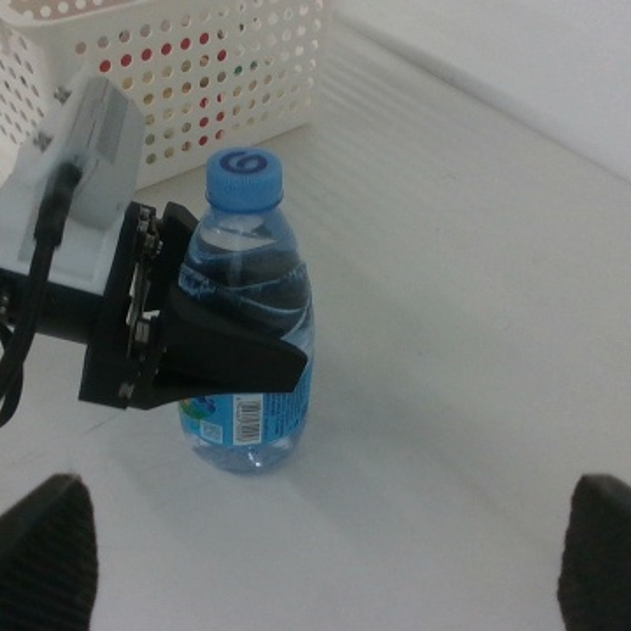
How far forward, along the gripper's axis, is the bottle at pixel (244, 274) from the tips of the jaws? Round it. about 20 cm
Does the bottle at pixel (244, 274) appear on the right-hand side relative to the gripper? nope
